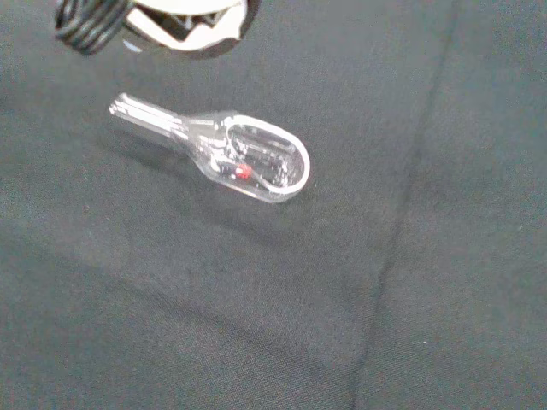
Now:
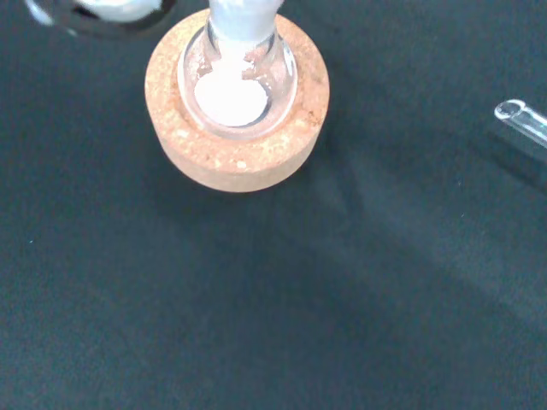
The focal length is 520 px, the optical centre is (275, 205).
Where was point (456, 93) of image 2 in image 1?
[85, 99]
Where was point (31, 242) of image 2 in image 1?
out of view
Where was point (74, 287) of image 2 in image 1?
out of view
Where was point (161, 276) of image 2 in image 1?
out of view
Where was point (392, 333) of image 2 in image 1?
[3, 331]
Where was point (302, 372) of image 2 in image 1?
out of view
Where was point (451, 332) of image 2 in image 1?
[69, 318]
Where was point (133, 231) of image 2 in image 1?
out of view
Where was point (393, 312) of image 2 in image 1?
[5, 309]
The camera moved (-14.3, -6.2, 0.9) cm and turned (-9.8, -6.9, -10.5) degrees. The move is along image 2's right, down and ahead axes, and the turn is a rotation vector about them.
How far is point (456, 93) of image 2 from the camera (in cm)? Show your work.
Match in image 1: (85, 99)
Lens distortion: small
Without the rotation = (85, 99) rotated by (9.8, 6.9, 10.5) degrees = (175, -21)
Shift in x = 175 - 456 = -281 px
Pixels from centre = 175 - 275 = -100 px
Depth = (focal length × move right - pixels from centre × move ahead) / shift = (520 × (-14.3) - (-100) × 0.9) / (-281) = (-7436 - (-90)) / (-281) = -7346 / (-281) = 26.1 cm
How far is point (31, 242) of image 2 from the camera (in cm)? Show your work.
Match in image 1: out of view, so can't triangulate
Estimated depth ≈ 22.6 cm
